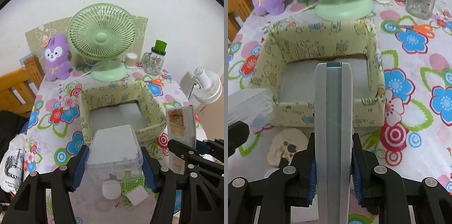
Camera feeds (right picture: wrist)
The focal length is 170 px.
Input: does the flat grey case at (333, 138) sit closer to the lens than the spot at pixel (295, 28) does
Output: yes
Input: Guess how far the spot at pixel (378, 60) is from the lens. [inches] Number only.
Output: 8.3
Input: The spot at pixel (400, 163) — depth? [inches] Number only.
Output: 9.9
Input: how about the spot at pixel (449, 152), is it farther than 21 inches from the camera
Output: no
